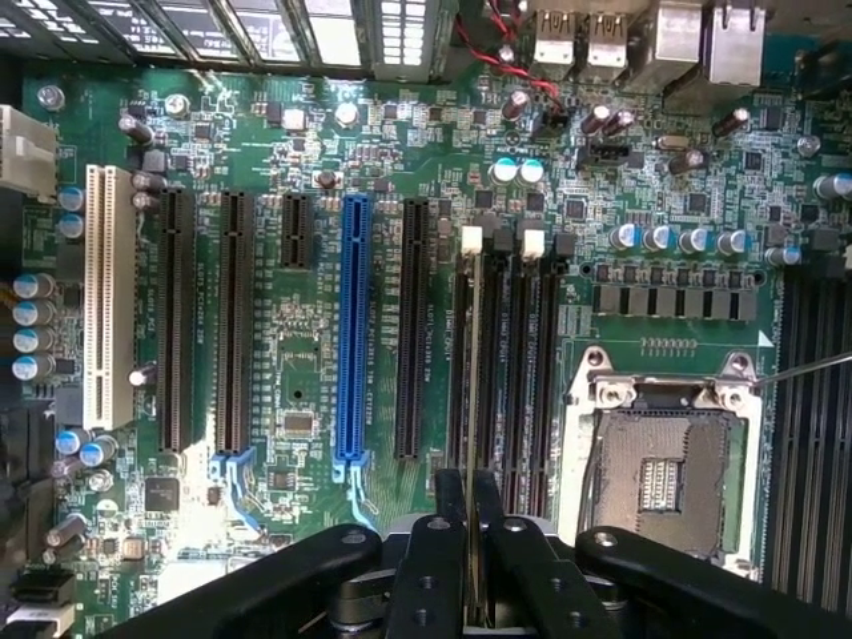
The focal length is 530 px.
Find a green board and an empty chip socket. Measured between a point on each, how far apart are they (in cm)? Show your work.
Green board: pixel (293, 374), depth ≈ 18.7 cm
Empty chip socket: pixel (658, 465), depth ≈ 19.4 cm
Difference in the image plane ≈ 13.8 cm
Depth difference = 19.4 − 18.7 = 0.7 cm
Distance = √(difference in the image plane² + depth difference²) = √(13.8² + 0.7²) = 13.8 cm
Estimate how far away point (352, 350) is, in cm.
18.0
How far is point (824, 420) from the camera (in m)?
0.20
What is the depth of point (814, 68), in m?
0.19
